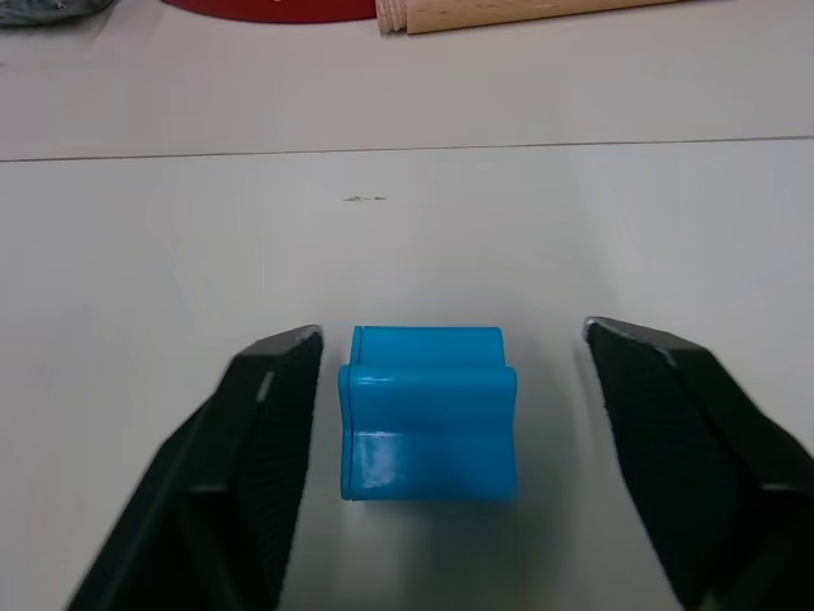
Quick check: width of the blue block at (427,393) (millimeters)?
Roughly 30mm.

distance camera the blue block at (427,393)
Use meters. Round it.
It's roughly 0.09m from the lens.

